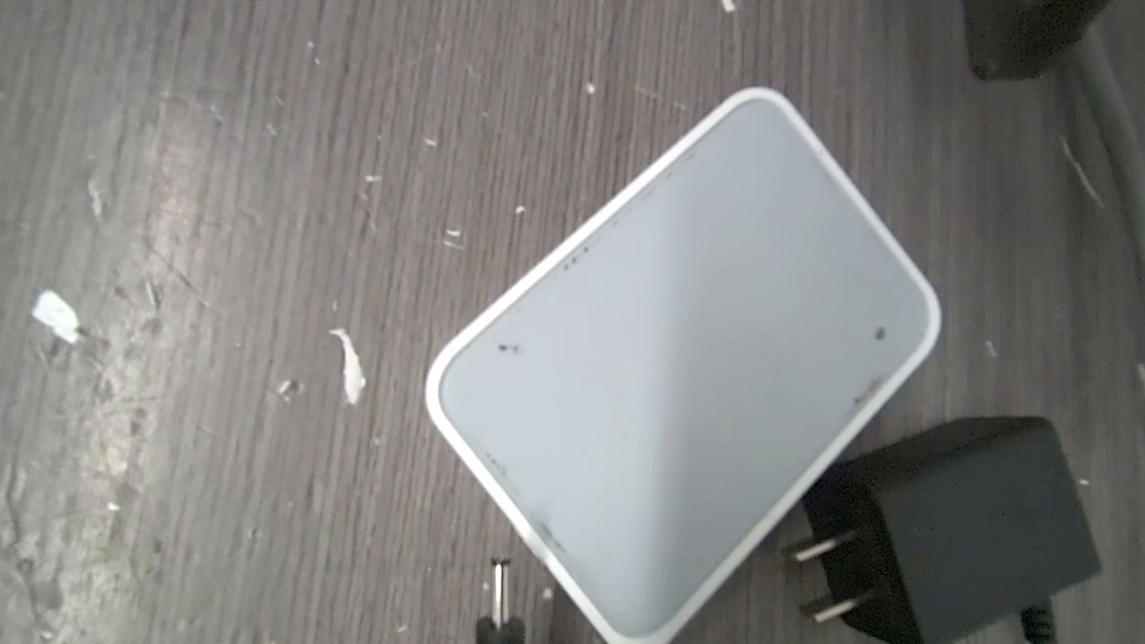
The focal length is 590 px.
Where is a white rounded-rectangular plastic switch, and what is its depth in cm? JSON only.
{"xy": [664, 383], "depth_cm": 13.1}
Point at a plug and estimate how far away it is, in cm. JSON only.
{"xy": [949, 540], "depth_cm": 12.4}
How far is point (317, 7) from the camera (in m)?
0.142
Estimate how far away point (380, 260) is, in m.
0.137
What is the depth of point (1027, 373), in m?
0.163
